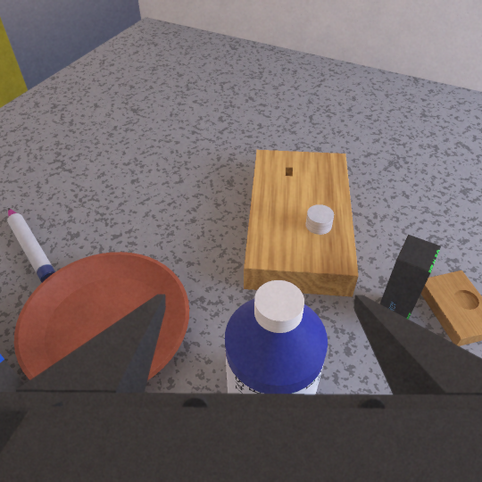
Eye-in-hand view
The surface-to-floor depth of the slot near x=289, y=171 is 0.4 inches.
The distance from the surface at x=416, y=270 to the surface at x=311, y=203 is 6.1 inches.
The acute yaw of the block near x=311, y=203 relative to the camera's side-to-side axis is 85°.
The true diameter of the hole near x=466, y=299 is 0.9 inches.
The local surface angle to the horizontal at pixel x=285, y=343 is 52°.
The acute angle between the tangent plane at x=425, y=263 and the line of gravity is 89°.
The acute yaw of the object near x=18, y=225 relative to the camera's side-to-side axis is 53°.
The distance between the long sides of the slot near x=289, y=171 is 0.3 inches.
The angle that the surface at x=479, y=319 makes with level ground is 0°.
